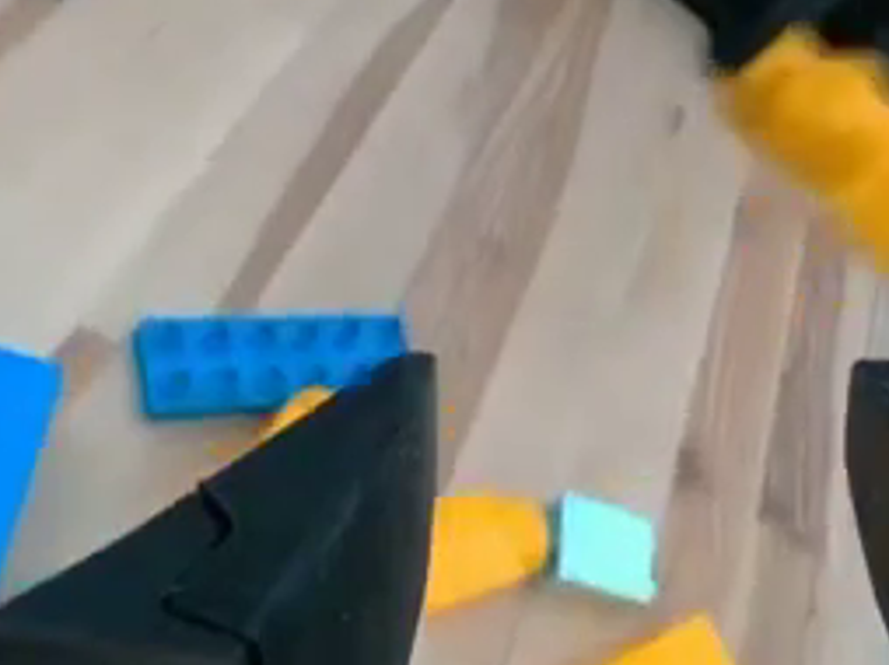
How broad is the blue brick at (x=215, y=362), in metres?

0.031m.

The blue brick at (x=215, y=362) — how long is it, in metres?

0.093m.

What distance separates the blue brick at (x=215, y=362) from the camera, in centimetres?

36.5cm.

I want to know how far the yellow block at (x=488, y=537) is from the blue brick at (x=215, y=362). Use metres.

0.104m.

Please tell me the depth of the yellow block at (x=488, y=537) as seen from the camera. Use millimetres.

362mm.

